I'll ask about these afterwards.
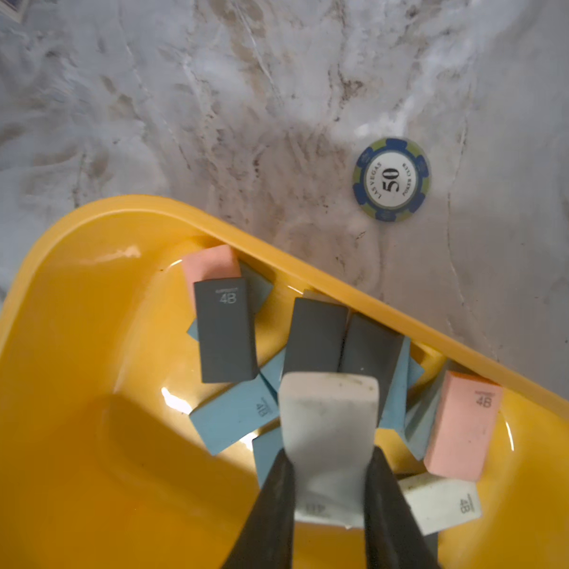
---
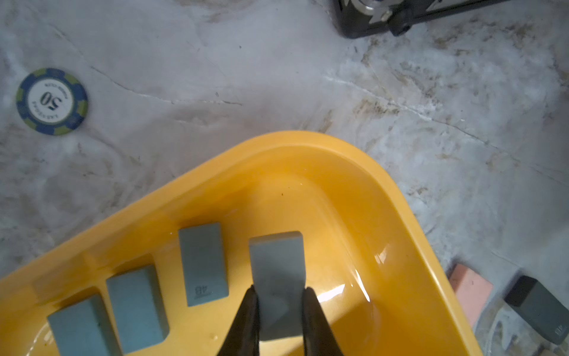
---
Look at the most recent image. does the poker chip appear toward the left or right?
left
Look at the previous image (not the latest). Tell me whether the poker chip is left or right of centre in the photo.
right
